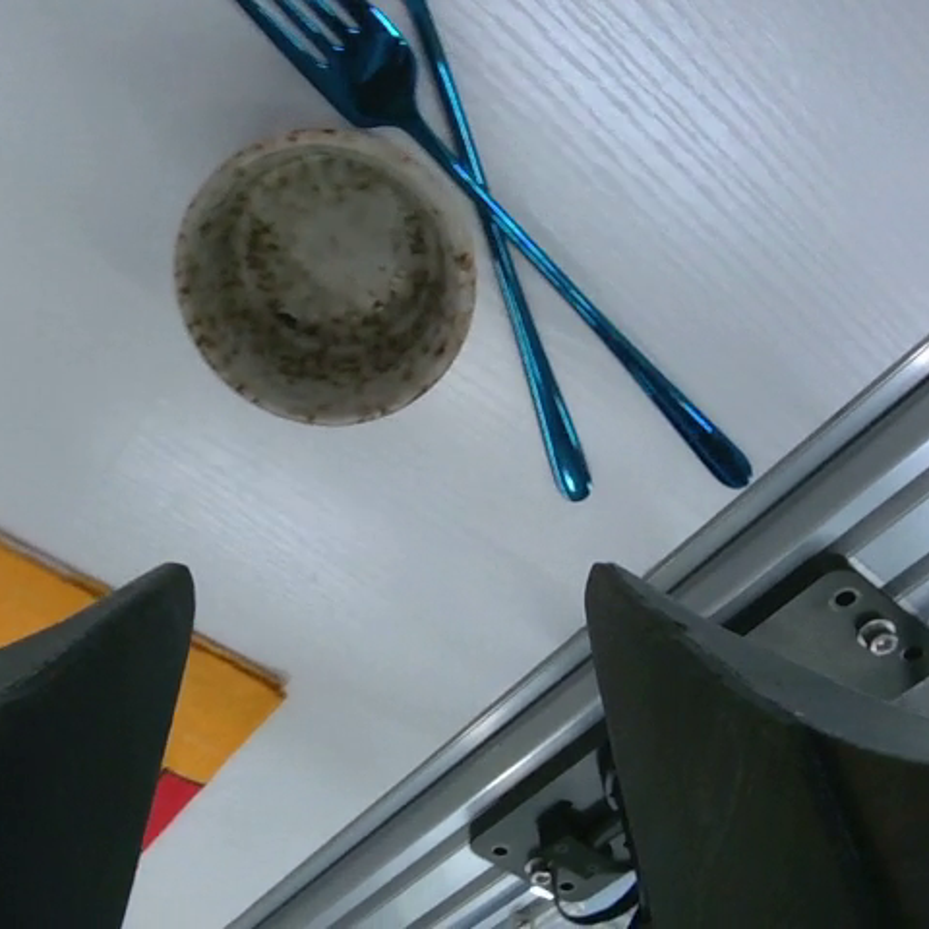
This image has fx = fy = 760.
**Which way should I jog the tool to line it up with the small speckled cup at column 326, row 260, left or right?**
Left

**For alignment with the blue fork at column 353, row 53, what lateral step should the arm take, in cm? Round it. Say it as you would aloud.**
Left by one centimetre

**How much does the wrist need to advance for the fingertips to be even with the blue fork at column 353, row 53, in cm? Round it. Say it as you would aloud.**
Twelve centimetres

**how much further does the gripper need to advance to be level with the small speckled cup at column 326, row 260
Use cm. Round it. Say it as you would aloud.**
Ten centimetres

